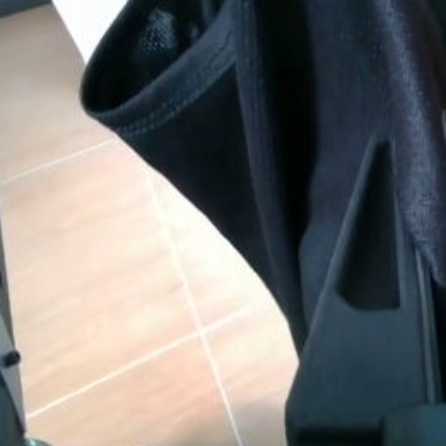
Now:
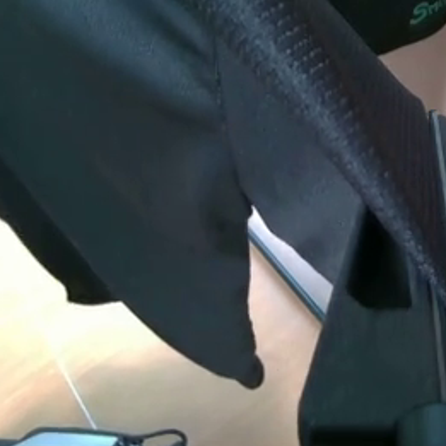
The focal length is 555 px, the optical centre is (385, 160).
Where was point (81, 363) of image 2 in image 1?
[241, 396]
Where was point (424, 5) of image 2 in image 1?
out of view
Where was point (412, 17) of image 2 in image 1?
out of view
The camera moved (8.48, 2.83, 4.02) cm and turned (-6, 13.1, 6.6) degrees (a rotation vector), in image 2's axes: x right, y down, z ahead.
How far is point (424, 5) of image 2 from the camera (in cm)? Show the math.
Same point in image 1: out of view, so can't triangulate
Depth ≈ 76.1 cm
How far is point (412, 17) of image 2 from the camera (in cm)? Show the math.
Same point in image 1: out of view, so can't triangulate
Depth ≈ 76.6 cm
